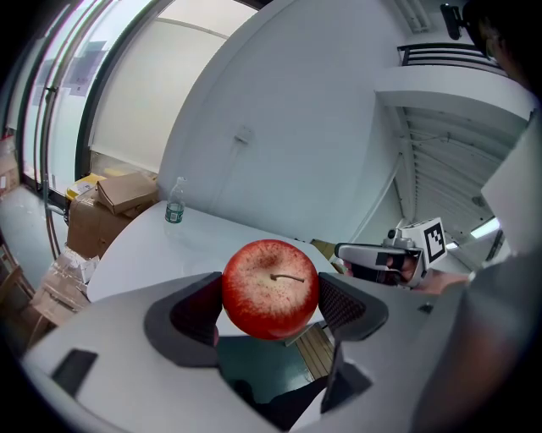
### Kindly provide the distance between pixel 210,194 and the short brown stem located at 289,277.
roughly 0.766 m

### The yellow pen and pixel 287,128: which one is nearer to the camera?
not in frame

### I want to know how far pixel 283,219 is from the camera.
roughly 1.026 m

